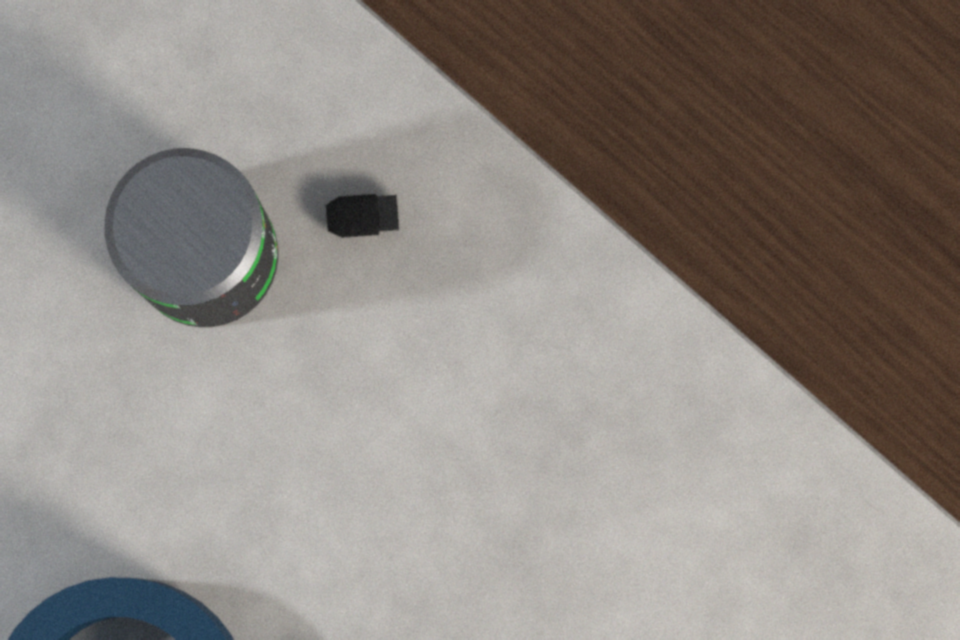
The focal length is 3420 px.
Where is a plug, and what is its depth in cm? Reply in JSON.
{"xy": [362, 215], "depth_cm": 153.2}
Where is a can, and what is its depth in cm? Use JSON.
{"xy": [191, 237], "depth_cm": 142.2}
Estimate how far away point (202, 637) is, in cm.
148.2
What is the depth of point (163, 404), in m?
1.538
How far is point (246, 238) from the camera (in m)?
1.422
